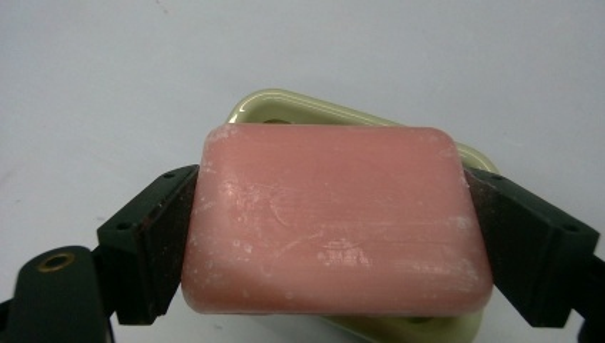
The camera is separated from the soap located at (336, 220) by 7.5 centimetres.
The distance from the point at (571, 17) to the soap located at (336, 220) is 22.4 centimetres.
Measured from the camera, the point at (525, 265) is 6.8 centimetres away.
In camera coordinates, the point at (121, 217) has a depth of 6.6 centimetres.
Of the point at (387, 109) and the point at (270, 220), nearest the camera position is the point at (270, 220).
